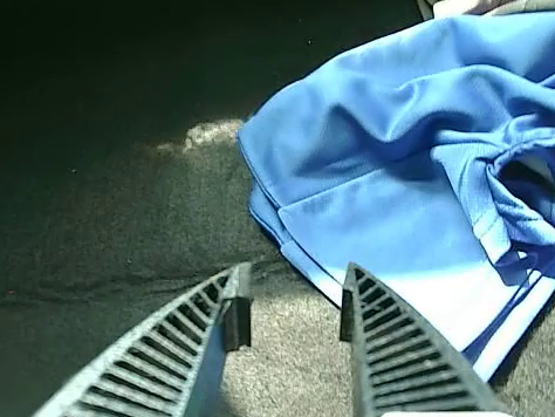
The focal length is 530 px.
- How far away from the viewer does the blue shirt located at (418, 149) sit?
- 27.4 cm.
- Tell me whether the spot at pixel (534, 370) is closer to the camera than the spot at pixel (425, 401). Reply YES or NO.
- NO.
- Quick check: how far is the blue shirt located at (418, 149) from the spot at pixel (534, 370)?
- 11.6 cm.
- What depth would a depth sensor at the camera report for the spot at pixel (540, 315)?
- 22.7 cm.
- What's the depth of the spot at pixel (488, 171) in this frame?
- 25.3 cm.
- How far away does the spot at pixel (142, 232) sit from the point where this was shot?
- 29.8 cm.
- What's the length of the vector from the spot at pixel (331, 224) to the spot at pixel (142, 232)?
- 10.7 cm.
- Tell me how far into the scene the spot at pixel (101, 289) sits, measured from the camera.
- 28.6 cm.
